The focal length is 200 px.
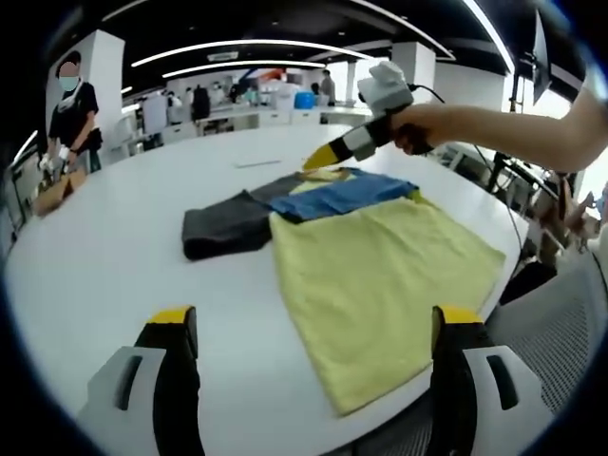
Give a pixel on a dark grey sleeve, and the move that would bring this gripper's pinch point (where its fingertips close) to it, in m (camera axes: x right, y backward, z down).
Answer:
[224,228], offset (-0.127, -0.153, -0.044)

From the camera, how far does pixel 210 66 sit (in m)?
4.053

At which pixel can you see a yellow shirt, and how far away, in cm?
(380,275), 23.0 cm

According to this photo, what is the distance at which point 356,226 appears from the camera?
1.014 ft

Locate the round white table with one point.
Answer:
(104, 256)

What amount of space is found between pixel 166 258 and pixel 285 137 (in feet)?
2.378

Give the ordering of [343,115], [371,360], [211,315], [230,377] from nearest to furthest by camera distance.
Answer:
1. [230,377]
2. [371,360]
3. [211,315]
4. [343,115]

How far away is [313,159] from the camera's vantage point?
268 mm

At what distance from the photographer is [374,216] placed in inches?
13.18

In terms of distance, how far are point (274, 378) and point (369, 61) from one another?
6508mm

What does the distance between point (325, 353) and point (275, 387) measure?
0.177 feet

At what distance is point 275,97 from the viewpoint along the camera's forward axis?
213.4 cm

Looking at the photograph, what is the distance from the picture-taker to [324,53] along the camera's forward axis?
464.0 cm

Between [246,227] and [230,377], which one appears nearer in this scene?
[230,377]

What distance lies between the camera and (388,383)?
4.97 inches

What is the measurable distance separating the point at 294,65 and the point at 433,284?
7052 mm

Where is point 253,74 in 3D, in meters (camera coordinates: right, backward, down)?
(-1.817, -4.725, -4.556)

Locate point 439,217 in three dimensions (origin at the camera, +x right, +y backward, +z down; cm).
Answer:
(25.4, -34.8, -1.4)

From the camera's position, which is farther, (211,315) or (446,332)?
(211,315)

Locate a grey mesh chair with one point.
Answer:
[560,313]

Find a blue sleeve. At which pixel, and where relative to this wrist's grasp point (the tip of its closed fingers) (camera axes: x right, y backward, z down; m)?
(348, 196), offset (0.069, -0.251, -0.103)

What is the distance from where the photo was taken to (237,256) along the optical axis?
246 mm
